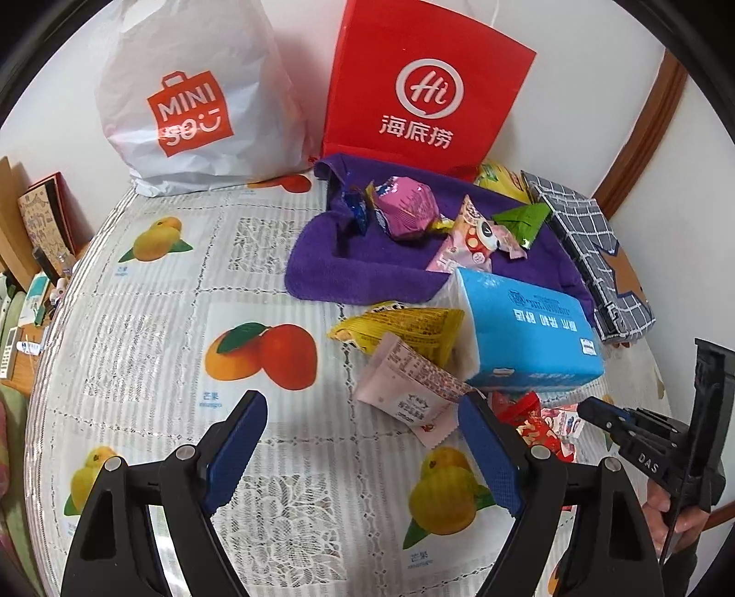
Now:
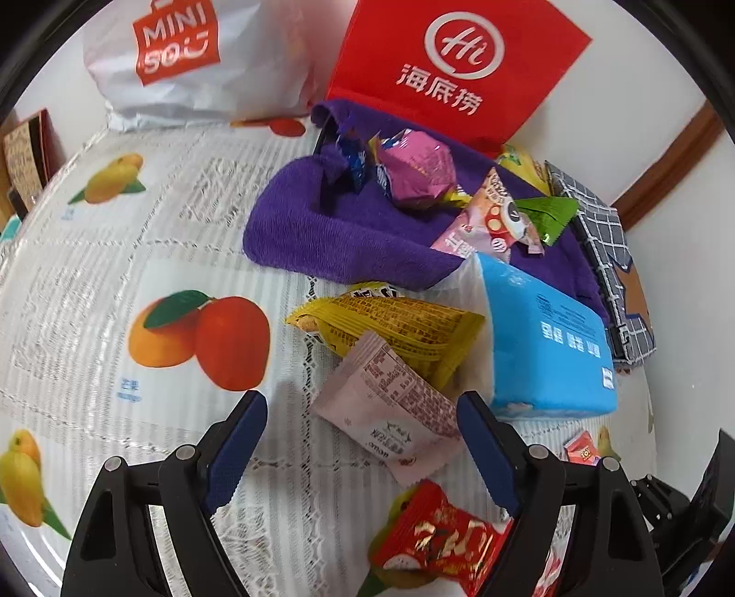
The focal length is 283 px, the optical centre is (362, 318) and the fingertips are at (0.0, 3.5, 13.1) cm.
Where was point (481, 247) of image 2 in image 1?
[465, 262]
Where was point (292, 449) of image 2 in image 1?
[343, 427]
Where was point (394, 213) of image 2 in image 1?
[394, 246]
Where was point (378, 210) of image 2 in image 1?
[381, 245]
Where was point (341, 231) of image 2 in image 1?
[357, 268]
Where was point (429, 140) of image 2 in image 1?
[412, 183]
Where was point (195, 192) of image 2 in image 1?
[235, 248]
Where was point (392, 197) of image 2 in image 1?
[391, 234]
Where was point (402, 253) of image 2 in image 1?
[404, 277]
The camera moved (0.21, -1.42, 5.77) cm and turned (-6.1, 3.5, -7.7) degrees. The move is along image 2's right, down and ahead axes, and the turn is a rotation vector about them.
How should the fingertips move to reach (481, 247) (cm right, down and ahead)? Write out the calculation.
In image 1: (465, 262)
Lens distortion: too large to triangulate
Depth: about 18.7 cm
Right of the camera: about 8.6 cm
Down from the camera: about -5.2 cm
From the fingertips = (right, down, depth) - fingertips = (8.6, -5.2, 18.7) - (0.0, 3.5, 13.1) = (8.6, -8.7, 5.6) cm
Would the fingertips close on that exact spot? no
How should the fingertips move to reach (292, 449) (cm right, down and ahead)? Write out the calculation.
In image 1: (343, 427)
Lens distortion: too large to triangulate
Depth: about 12.4 cm
Right of the camera: about -3.4 cm
Down from the camera: about 6.3 cm
From the fingertips = (right, down, depth) - fingertips = (-3.4, 6.3, 12.4) - (0.0, 3.5, 13.1) = (-3.4, 2.8, -0.7) cm
Would the fingertips close on that exact spot? no
